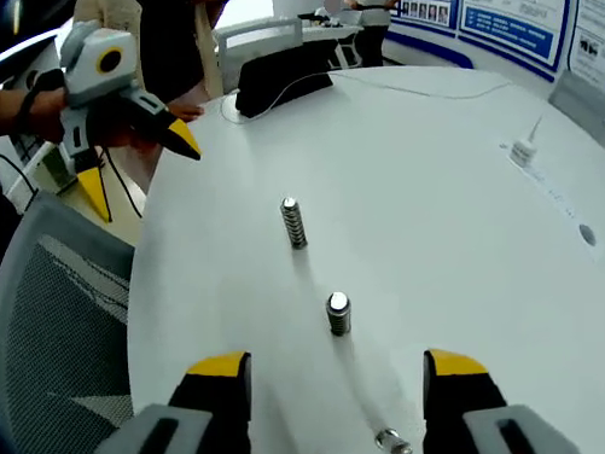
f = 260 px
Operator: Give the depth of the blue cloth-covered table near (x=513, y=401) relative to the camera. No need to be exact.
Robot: This photo doesn't show any blue cloth-covered table.
Operator: Locate the white table and estimate the distance from the camera (centimeters).
Robot: (x=454, y=178), 29 cm
